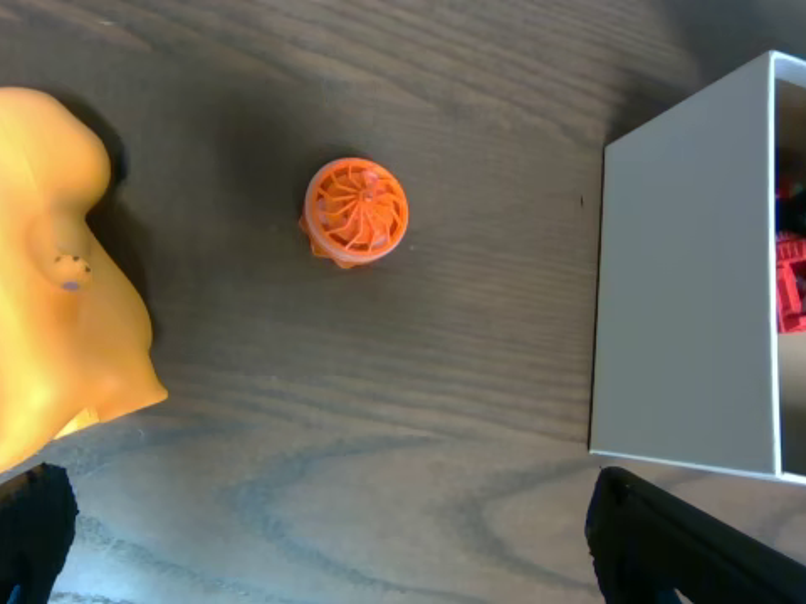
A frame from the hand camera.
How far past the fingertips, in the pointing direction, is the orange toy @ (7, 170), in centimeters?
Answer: 12.4 centimeters
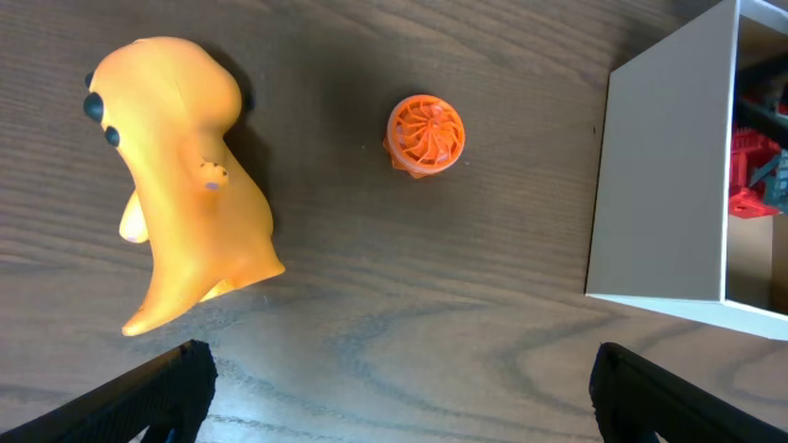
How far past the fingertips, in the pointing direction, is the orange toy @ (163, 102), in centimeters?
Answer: 12.3 centimeters
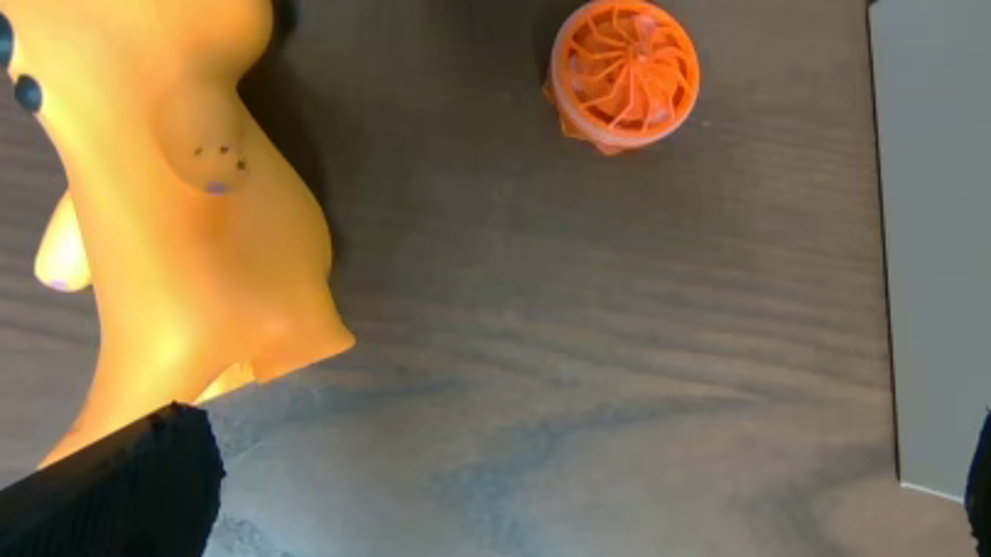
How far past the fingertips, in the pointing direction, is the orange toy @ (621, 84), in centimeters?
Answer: 18.0 centimeters
